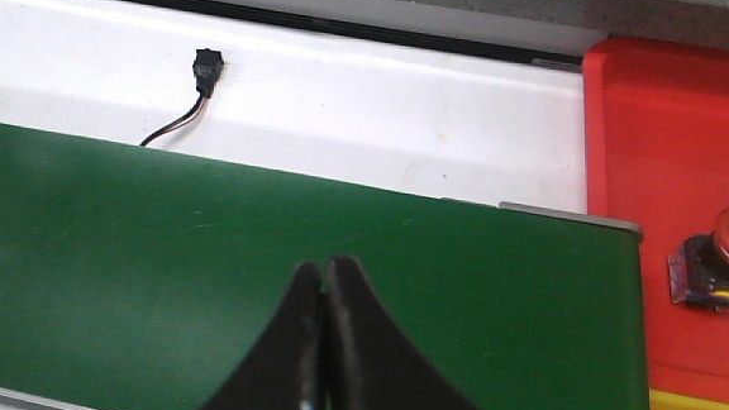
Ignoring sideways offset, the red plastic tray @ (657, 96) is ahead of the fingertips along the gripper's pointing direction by 36.5 centimetres.
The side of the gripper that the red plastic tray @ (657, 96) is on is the right.
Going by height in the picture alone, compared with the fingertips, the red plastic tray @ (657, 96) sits higher.
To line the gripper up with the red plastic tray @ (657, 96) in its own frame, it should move 25.2 centimetres right and 6.7 centimetres down.
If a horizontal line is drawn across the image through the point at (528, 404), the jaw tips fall above it.
